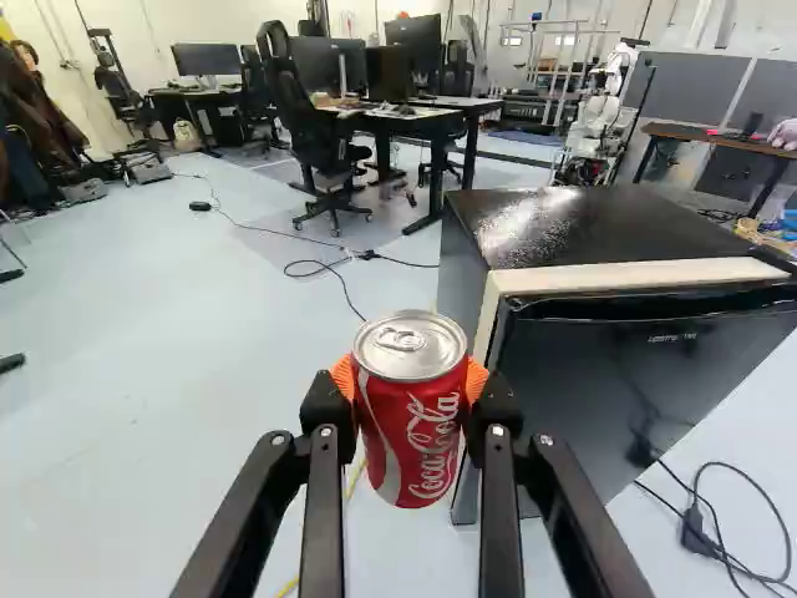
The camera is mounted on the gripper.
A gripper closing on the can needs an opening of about five centimetres.
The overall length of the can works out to eleven centimetres.
